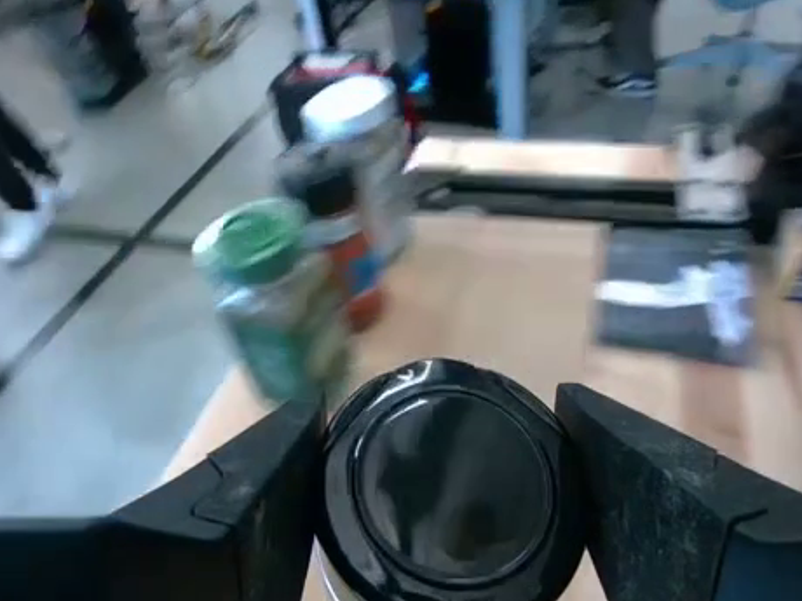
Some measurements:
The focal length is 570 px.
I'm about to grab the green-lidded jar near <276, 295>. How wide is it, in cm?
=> Probably around 5.2 centimeters.
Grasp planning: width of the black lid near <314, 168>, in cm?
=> Around 3.6 centimeters across.
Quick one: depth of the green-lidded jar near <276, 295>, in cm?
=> It's 24.2 centimeters away.
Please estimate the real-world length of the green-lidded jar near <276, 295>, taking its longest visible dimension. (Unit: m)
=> It's about 0.094 meters long.
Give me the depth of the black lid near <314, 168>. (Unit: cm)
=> The camera is 27.5 centimeters from the black lid near <314, 168>.
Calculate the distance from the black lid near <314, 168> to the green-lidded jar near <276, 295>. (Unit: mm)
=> They're about 72 millimeters apart.
